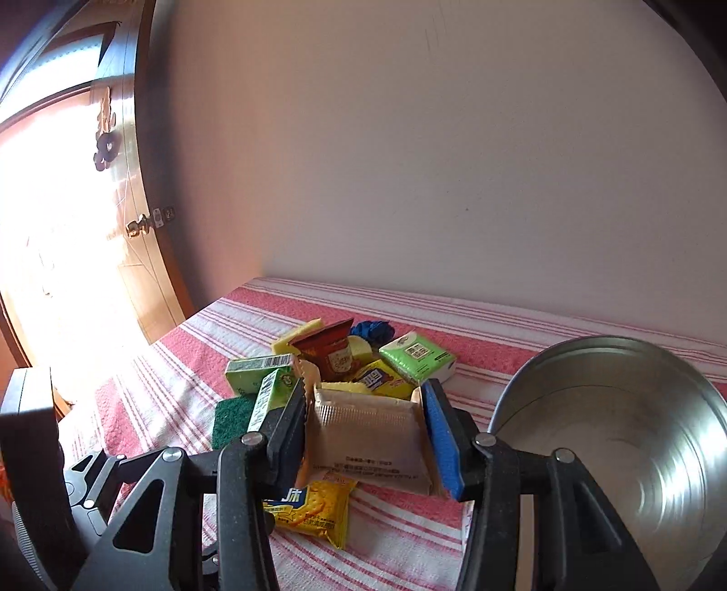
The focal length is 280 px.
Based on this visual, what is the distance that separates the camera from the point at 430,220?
38.1cm

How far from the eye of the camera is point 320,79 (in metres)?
0.33

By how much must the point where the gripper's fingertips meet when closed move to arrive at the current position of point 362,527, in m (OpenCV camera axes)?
(-0.003, 0.110, 0.022)

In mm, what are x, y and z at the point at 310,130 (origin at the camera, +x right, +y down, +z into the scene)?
(-93, -306, 390)

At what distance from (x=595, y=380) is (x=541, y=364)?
83 mm

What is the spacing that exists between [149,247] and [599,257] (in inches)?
39.82

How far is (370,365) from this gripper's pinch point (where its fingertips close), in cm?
13.9

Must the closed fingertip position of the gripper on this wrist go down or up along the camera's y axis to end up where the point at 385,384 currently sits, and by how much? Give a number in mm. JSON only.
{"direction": "down", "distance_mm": 26}

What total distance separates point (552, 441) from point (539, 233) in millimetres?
260

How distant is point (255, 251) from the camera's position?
608 mm

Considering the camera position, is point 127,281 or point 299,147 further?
point 127,281

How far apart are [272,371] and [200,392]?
13.8 centimetres

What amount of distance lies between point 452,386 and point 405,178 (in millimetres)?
287

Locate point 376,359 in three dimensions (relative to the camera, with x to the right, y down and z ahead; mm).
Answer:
(11, 47, 285)

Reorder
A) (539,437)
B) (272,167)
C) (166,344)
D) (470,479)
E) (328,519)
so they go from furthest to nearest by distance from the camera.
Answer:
(272,167), (166,344), (539,437), (328,519), (470,479)

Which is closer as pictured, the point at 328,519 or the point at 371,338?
the point at 328,519

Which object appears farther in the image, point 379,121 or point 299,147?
point 299,147

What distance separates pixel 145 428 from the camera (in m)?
0.23

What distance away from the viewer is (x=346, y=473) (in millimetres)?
86

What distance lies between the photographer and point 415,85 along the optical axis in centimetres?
28.0

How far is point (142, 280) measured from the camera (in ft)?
2.31

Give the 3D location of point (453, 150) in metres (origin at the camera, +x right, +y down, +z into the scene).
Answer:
(0.116, -0.214, 0.311)

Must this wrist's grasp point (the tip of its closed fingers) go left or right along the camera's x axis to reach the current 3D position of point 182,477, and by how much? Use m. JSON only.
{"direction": "left", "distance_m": 0.051}

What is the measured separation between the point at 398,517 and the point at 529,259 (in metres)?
0.34

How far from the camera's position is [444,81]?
10.24 inches

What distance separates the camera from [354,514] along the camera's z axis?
0.527ft

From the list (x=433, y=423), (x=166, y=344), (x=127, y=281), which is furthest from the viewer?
(x=127, y=281)
